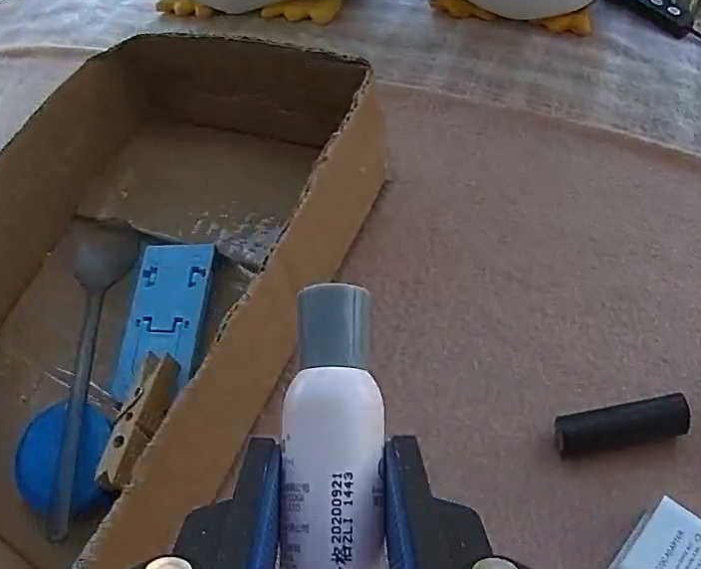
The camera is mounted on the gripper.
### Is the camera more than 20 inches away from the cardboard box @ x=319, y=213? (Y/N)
N.

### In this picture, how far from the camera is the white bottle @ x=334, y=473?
4.2 inches.

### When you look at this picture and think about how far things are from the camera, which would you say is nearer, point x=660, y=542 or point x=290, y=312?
Point x=660, y=542.

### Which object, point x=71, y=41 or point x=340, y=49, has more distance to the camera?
Point x=71, y=41.

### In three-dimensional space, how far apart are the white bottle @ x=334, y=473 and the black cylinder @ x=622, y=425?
5.7 inches.

